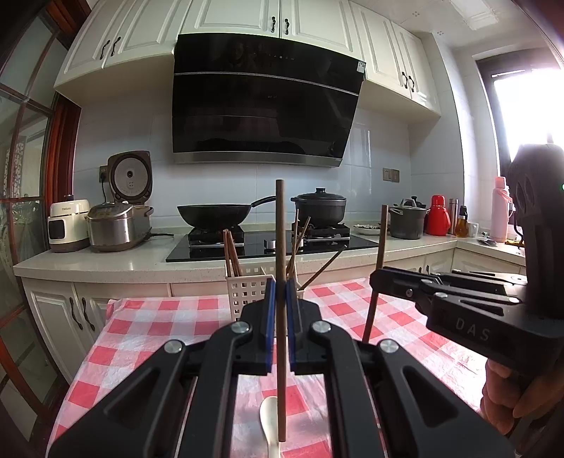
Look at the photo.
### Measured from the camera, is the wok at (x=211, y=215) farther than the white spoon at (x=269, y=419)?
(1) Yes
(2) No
(1)

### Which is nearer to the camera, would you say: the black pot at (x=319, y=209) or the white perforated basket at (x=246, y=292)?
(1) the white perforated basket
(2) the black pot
(1)

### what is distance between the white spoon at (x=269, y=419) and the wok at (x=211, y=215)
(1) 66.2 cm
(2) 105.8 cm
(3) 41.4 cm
(1)

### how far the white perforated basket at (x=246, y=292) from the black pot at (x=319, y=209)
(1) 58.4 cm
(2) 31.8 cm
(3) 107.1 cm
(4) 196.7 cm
(1)

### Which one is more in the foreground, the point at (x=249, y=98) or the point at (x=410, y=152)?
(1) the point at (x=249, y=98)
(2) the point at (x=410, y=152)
(1)

